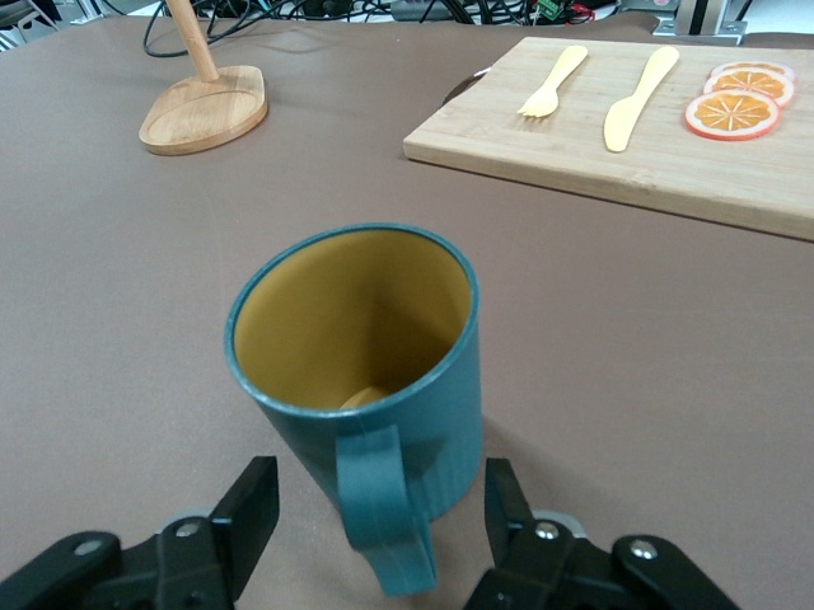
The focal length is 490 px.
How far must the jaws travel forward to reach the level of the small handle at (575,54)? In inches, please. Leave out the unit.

12.4

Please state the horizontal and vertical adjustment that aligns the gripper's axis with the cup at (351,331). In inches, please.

0.6 left, 1.9 up

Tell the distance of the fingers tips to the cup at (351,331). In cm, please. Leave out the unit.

7.7

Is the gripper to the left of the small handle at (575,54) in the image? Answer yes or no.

Yes.

